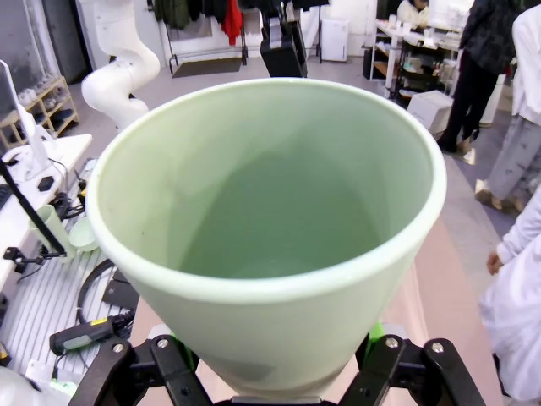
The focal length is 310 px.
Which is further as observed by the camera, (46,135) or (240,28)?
(240,28)

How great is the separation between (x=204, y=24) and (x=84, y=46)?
2.418 metres

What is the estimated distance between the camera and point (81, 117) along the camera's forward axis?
118.94 inches

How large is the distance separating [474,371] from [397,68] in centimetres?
292.2

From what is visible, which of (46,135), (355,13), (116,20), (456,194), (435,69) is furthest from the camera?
(355,13)

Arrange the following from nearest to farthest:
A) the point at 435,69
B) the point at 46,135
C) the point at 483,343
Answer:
the point at 483,343 < the point at 46,135 < the point at 435,69

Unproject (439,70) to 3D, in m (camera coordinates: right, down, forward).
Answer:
(1.621, -1.363, 2.496)

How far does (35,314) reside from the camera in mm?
600

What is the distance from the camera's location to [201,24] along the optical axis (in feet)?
11.293

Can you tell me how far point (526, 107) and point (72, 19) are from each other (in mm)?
5817

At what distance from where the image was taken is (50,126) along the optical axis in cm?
249.0

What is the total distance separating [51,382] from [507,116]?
13.444ft

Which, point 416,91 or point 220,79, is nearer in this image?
point 416,91

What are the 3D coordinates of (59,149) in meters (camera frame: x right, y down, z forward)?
(-0.889, -0.249, 1.039)

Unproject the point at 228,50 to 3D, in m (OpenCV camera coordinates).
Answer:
(-0.616, -2.158, 3.753)

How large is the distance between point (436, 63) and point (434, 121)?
824mm

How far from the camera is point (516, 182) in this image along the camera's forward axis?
1.526 metres

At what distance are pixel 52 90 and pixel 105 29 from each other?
289.4 centimetres

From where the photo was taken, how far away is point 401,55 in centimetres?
248.1

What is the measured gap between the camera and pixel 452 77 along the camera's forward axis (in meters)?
2.635

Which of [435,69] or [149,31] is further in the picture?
[149,31]

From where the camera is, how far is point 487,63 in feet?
5.244

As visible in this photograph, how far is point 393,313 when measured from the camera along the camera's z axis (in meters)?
0.432
